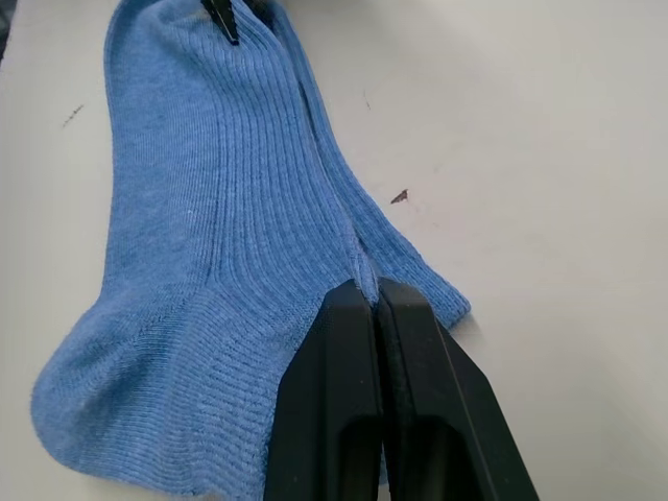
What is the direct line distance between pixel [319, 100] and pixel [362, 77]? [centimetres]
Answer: ~2.5 centimetres
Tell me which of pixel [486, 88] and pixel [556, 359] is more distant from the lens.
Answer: pixel [486, 88]
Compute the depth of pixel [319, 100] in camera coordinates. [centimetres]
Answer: ~15.1 centimetres
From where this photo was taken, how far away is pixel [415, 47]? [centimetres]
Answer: ~16.8 centimetres
